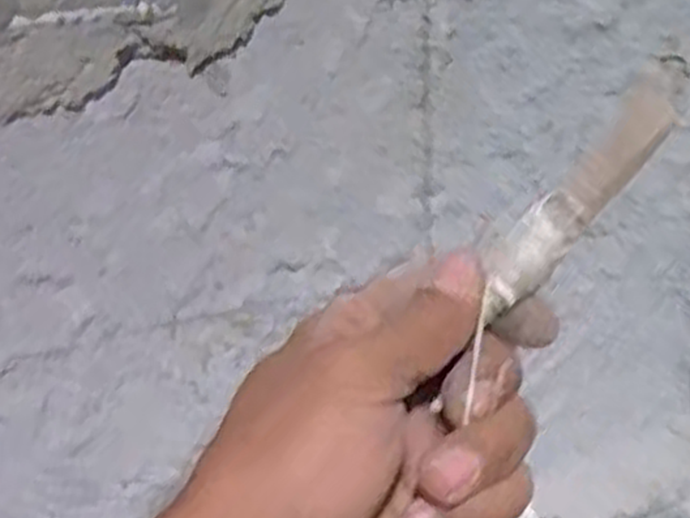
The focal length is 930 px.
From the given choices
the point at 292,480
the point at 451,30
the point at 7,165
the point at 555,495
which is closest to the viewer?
the point at 292,480

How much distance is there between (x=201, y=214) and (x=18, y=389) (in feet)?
0.485

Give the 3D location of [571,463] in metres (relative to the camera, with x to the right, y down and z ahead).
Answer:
(0.165, 0.149, 0.679)

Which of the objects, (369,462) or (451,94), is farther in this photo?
(451,94)

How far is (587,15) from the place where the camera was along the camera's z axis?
0.574 meters

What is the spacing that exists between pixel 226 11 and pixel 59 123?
0.107 m

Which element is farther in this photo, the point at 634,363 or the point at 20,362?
the point at 634,363

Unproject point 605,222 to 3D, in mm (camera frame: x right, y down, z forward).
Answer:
(177, -25, 634)

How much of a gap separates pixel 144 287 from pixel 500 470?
1.059 feet

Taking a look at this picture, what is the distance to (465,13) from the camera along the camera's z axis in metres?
0.542

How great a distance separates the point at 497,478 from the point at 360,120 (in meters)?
0.318

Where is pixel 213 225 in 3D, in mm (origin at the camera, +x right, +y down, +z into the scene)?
(-77, -20, 540)

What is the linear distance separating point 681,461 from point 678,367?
0.073 metres

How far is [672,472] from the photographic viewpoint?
0.704 m

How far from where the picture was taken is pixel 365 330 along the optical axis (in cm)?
27.4

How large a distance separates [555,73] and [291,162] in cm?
17.7

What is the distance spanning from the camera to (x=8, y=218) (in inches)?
19.52

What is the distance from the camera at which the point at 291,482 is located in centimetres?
24.3

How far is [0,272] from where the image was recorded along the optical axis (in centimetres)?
50.4

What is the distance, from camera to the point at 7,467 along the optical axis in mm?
556

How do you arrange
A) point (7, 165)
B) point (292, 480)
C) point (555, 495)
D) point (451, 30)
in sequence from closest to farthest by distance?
1. point (292, 480)
2. point (7, 165)
3. point (451, 30)
4. point (555, 495)

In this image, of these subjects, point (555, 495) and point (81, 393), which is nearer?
point (81, 393)

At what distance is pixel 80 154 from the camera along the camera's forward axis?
0.497 m
